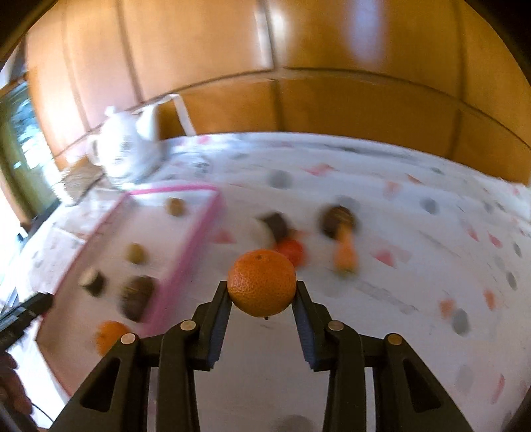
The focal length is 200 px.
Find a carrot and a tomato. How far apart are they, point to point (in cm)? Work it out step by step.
Carrot: at (345, 252), depth ≈ 18.3 cm
Tomato: at (292, 250), depth ≈ 18.9 cm
Difference in the image plane ≈ 5.1 cm
Depth difference = 18.9 − 18.3 = 0.6 cm
Total distance = √(difference in the image plane² + depth difference²) = √(5.1² + 0.6²) = 5.1 cm
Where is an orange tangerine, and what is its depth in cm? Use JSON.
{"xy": [262, 282], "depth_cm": 9.9}
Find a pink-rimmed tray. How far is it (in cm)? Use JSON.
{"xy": [196, 239], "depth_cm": 21.3}
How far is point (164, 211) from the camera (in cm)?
28.2
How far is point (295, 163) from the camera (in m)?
0.328
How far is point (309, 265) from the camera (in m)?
0.198
